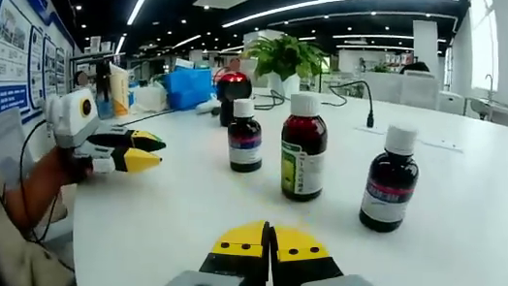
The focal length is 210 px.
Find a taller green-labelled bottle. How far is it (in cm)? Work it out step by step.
Location: (303, 146)
Endpoints: (281, 146), (326, 146)
Apparent size = 326 - 281 = 45 px
Real size ≈ 4.5 cm
Distance from the camera = focal length · real size / apparent size = 210 · 4.5 / 45 = 21.0 cm
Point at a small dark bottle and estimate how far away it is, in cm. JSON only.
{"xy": [245, 137], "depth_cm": 27.2}
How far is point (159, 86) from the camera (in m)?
0.708
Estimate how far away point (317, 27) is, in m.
5.147
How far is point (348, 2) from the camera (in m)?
3.774
